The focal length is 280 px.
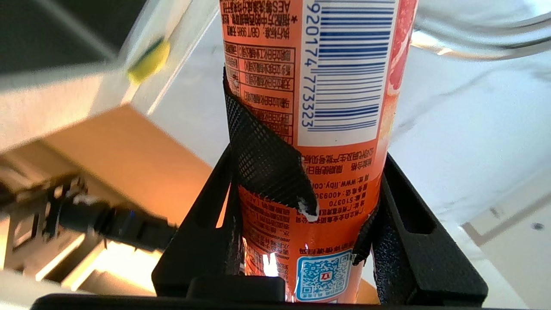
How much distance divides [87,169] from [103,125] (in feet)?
0.711

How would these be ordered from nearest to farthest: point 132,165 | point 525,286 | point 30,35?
point 30,35
point 525,286
point 132,165

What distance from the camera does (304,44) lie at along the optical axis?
0.069 meters

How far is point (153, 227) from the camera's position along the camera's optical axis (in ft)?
1.823

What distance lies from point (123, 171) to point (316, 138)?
1128 mm

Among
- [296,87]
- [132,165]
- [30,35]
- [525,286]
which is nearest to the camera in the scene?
[296,87]

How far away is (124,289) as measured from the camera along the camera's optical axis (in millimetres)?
1239

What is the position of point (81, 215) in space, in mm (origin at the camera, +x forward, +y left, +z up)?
(545, 381, -113)

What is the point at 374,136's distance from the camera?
0.270ft

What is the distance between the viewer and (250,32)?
7.3 centimetres

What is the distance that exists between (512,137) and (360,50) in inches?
24.98

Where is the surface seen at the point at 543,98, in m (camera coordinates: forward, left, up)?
(0.488, -0.472, 0.105)

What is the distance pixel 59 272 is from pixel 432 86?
136.6cm

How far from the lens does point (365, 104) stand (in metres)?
0.077

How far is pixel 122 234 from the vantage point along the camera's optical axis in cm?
54.8

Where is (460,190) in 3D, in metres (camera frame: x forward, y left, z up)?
(0.602, -0.403, -0.071)

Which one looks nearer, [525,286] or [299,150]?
[299,150]

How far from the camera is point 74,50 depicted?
1.289 ft

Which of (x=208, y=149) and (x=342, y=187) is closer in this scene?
(x=342, y=187)

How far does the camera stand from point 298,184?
84 mm

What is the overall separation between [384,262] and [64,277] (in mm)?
1354

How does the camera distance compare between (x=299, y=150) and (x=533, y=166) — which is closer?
(x=299, y=150)

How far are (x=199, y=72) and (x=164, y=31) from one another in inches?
3.69
